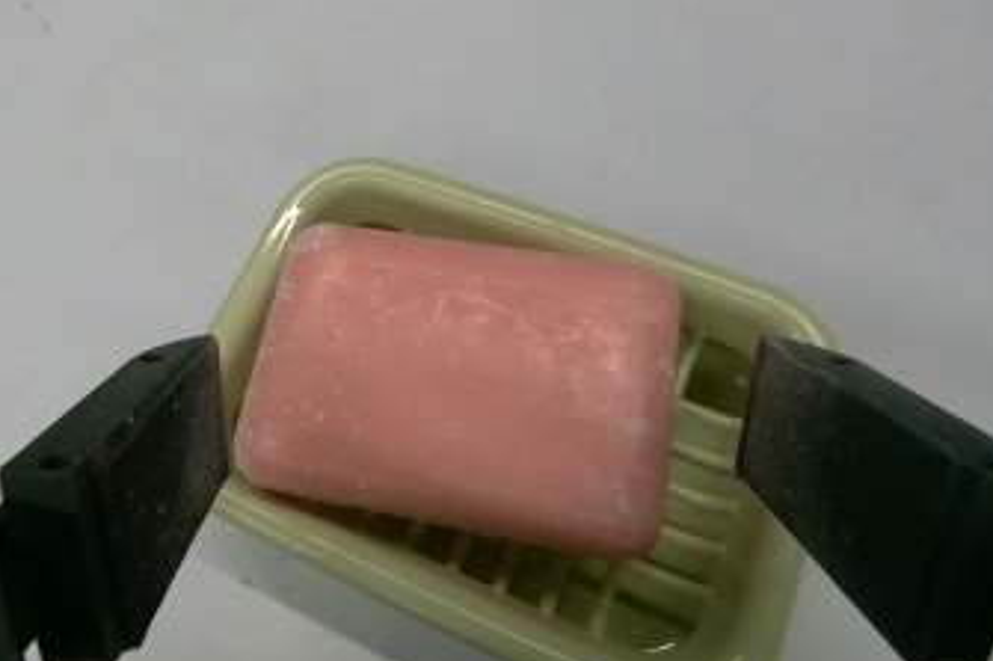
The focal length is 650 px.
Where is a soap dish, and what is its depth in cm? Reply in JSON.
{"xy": [659, 626], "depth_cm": 11.6}
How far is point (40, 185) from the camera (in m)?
0.196
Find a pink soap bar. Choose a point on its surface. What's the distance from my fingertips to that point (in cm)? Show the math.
Where the fingertips would meet: pixel (479, 384), depth ≈ 11.2 cm
Pink soap bar: pixel (457, 404), depth ≈ 11.3 cm
Forward = object depth - fingertip depth = 11.3 - 11.2 = 0.1 cm
Right of the fingertips ≈ -0.4 cm
Down from the fingertips ≈ 0.4 cm
Straight-line distance = √(forward² + right² + down²) = √(0.1² + (-0.4)² + 0.4²) = 0.6 cm
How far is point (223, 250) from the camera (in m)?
0.182
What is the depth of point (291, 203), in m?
0.148
